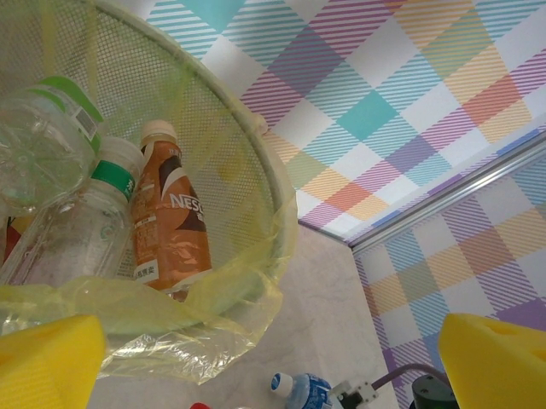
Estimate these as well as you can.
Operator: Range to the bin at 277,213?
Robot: Approximately 26.8 centimeters
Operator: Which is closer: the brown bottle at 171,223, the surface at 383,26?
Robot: The brown bottle at 171,223
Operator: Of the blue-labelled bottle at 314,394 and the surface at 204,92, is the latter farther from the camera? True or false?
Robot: False
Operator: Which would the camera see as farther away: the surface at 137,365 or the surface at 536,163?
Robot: The surface at 536,163
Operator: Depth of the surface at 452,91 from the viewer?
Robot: Approximately 60.9 centimeters
